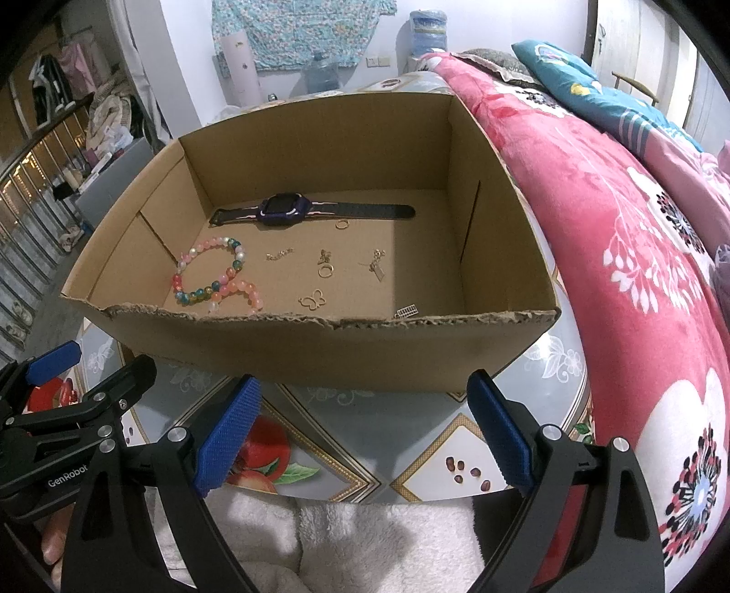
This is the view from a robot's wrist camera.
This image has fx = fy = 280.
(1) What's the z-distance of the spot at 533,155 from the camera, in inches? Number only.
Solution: 11.2
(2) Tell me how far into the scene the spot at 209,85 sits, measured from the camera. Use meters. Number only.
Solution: 1.336
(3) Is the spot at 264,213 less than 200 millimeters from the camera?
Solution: Nope.
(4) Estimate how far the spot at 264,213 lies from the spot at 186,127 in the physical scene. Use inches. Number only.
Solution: 76.2
